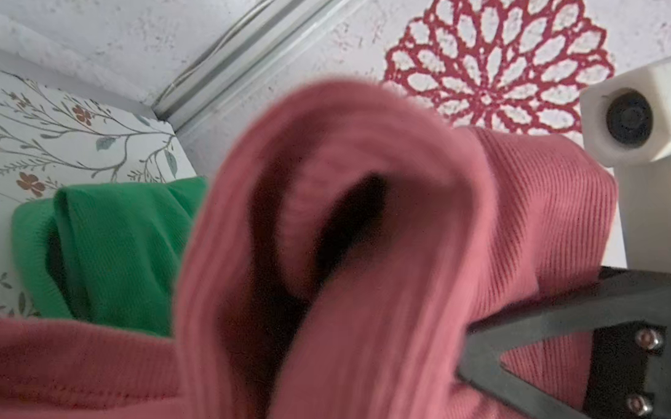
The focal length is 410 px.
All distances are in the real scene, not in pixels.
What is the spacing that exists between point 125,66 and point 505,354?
0.38 m

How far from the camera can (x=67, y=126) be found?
25.8 centimetres

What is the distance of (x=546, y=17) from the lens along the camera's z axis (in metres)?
0.41

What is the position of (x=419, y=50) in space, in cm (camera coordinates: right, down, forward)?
(7.9, -14.2, 43.1)

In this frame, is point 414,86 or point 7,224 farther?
point 414,86

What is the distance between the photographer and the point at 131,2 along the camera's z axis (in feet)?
1.07

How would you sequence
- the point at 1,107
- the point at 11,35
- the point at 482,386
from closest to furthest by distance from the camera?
1. the point at 482,386
2. the point at 1,107
3. the point at 11,35

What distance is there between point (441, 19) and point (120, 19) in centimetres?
28.6

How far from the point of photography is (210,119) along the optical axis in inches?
17.92

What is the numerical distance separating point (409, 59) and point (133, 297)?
34.5cm

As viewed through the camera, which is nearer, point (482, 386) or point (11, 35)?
point (482, 386)

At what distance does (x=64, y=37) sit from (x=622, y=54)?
458 millimetres

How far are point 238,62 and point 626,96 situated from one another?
35.1 cm

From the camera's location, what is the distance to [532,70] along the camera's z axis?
413 millimetres

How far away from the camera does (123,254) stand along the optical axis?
188 millimetres

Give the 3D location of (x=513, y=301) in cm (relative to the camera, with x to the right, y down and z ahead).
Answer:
(5.8, 2.9, 13.9)

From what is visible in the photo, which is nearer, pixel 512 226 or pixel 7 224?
pixel 512 226

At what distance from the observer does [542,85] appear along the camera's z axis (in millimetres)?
411

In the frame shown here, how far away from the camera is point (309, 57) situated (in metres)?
0.45

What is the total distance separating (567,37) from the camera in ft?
1.33

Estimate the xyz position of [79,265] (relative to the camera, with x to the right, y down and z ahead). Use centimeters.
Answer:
(-11.2, 2.3, 17.1)

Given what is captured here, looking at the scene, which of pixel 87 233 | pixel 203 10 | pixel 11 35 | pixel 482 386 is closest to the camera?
pixel 482 386
